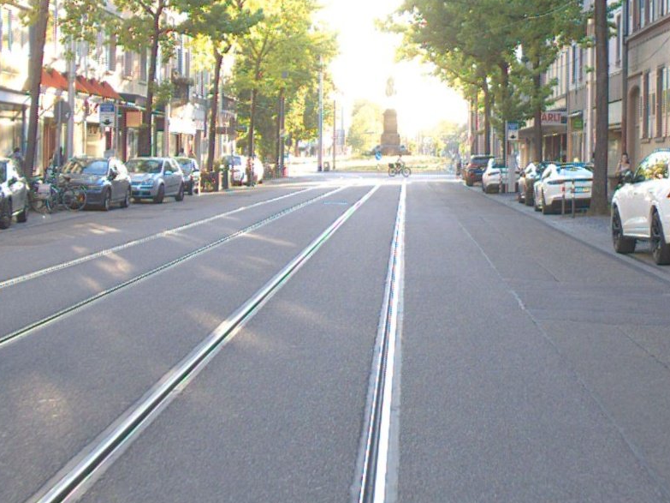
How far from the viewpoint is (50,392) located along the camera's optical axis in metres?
9.06

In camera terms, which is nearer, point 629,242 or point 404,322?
point 404,322

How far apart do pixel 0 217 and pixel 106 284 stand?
14626mm

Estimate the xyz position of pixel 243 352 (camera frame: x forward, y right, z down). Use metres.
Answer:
(10.95, -0.71, 0.75)

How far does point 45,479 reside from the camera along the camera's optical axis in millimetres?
6796

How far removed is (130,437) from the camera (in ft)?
25.6

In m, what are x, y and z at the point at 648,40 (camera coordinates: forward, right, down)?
(52.09, 12.05, -7.70)

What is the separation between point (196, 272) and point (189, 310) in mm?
4224

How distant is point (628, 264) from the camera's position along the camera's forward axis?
20.6m

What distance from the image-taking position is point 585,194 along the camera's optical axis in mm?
38278

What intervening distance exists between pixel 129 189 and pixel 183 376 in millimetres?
33920

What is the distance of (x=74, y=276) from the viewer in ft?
58.1

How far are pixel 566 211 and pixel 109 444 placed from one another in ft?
101

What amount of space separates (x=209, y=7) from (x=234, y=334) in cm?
4424

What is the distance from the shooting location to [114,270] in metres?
18.6

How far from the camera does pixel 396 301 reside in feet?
50.1

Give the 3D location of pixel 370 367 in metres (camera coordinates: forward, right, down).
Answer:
(10.30, 0.26, 0.81)

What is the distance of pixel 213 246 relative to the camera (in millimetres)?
23514

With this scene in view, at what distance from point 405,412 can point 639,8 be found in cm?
4801
